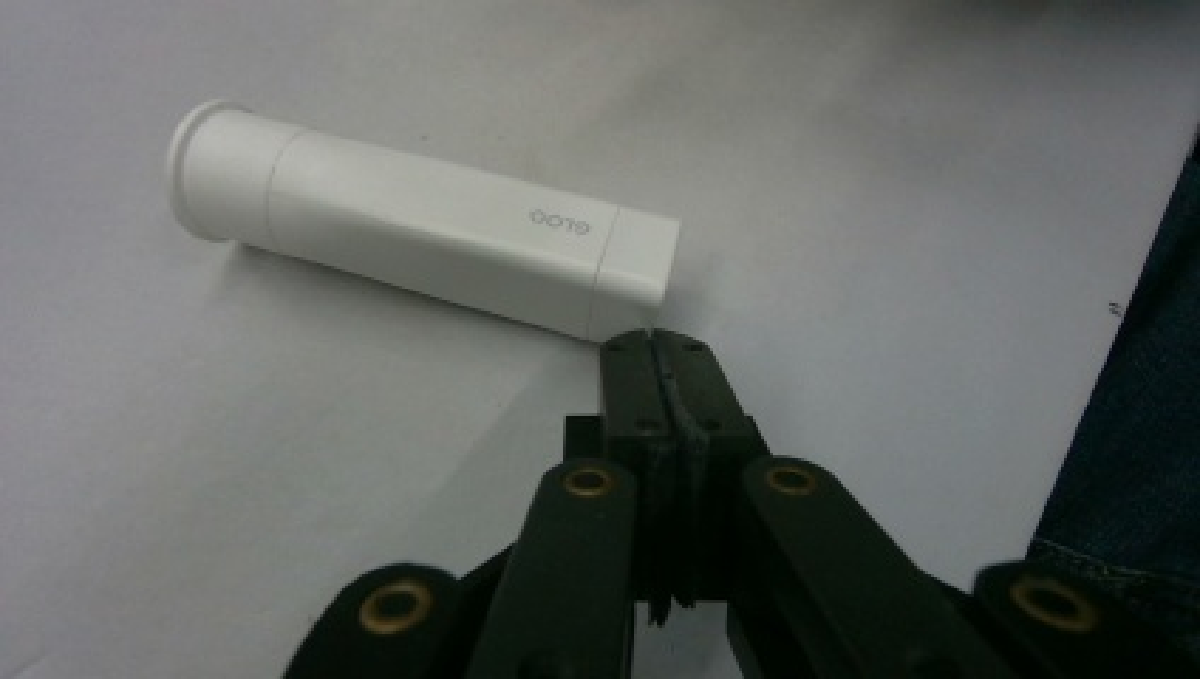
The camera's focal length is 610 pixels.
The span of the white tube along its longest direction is 8.7 cm.
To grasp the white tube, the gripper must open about 2.4 cm.
